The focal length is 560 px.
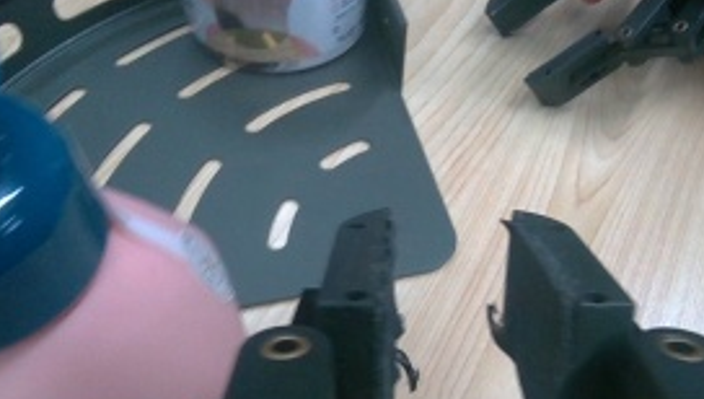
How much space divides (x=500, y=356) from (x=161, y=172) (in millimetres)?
158

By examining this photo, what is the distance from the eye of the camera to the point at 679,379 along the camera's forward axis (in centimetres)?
6.0

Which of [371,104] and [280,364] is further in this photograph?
[371,104]

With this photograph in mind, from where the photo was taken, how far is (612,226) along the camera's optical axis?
231 mm

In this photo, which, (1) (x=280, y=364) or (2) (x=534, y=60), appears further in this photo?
(2) (x=534, y=60)

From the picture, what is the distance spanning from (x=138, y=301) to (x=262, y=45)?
20.1cm

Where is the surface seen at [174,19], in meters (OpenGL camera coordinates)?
(-0.093, 0.095, -0.313)

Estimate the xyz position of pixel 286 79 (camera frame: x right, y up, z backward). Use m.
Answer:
(-0.032, 0.059, -0.285)

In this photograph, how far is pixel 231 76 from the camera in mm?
286

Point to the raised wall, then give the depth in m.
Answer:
[386,16], 0.279 m

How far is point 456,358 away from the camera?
0.638ft

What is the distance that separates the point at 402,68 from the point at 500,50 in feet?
0.23

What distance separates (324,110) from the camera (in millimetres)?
272

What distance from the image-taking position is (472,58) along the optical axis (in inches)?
11.85

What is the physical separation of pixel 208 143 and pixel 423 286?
116 millimetres

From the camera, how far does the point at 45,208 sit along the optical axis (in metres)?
0.07

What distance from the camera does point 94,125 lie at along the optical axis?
0.26 meters

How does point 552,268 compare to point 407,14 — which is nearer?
point 552,268
